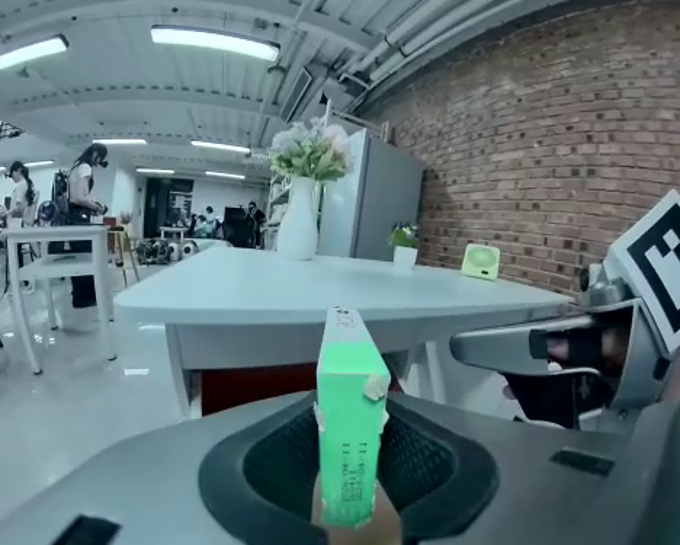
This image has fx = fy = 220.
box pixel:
<346, 416>
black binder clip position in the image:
black binder clip not found
